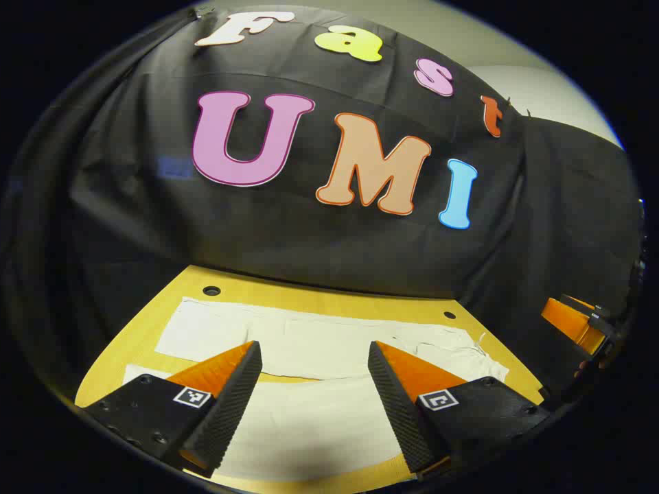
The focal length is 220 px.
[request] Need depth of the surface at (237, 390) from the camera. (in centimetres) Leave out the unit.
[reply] 7.9
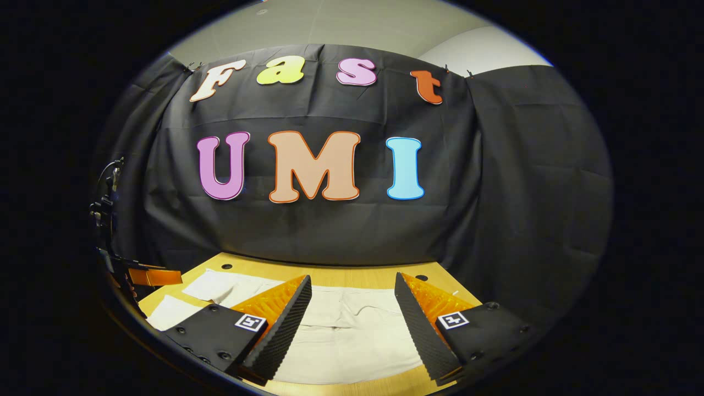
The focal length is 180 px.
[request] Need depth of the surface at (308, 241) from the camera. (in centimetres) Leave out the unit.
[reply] 63.5
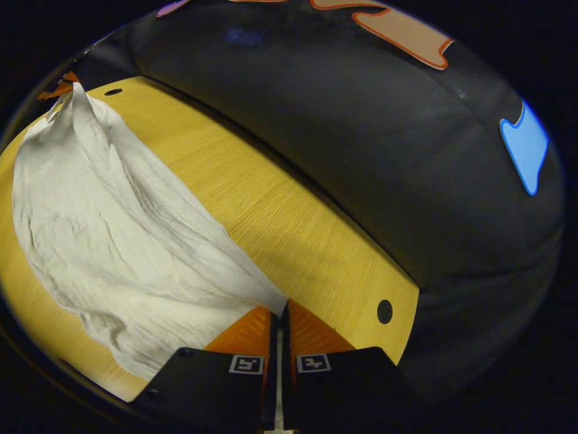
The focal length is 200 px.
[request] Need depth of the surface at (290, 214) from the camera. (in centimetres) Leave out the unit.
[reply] 28.8
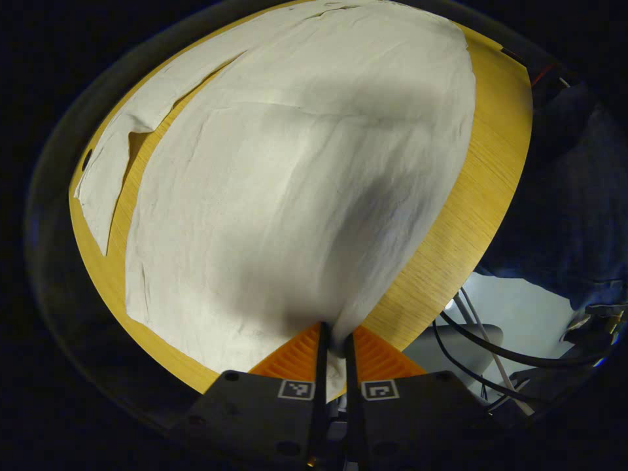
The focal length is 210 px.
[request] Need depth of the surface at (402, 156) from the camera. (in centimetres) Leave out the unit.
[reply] 10.7
